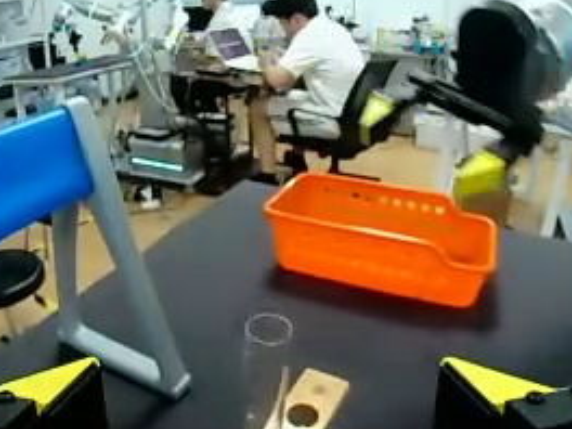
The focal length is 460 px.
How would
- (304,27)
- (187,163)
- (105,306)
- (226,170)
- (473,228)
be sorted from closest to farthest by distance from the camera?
(105,306)
(473,228)
(304,27)
(187,163)
(226,170)

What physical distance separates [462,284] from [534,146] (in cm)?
23.3

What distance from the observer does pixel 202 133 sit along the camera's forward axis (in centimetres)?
278.5

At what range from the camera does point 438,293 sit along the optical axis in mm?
534

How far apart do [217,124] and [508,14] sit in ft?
8.637

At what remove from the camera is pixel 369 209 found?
2.204 ft

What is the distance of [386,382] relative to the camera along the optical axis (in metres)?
0.428

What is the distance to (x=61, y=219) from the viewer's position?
377mm

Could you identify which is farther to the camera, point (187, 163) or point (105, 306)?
point (187, 163)

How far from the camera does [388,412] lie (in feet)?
1.285

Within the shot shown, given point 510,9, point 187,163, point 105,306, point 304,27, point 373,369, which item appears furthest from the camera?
point 187,163

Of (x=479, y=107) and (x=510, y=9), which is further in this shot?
(x=479, y=107)

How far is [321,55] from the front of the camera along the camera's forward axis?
229.9cm

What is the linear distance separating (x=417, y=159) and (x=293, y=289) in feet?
9.954

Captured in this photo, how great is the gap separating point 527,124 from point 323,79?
7.043 ft

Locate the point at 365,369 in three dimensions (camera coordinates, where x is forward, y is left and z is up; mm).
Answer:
(446, -81, -158)

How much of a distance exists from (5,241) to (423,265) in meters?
2.399

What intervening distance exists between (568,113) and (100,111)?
469.3 cm

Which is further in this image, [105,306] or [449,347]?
[105,306]

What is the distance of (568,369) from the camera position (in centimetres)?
42.1

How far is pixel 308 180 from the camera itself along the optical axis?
0.684 meters

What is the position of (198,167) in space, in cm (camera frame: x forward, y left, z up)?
(278.5, 53.8, 28.5)

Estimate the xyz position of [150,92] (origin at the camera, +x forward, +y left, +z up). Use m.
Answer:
(2.872, 0.891, 0.806)
